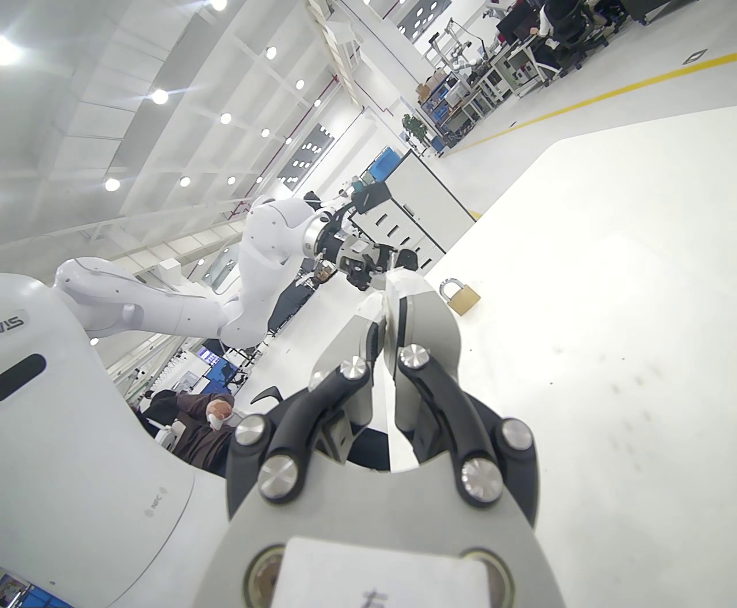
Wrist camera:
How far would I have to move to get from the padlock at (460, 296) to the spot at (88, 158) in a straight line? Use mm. roughly 4820 mm
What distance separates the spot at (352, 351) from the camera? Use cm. Roughly 9.1 cm.
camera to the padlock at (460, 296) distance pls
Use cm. The depth is 44.2 cm.
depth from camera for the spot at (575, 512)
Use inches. It's about 6.7 in away.
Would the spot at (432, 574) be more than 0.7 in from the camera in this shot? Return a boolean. True
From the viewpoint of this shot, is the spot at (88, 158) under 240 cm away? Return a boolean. False
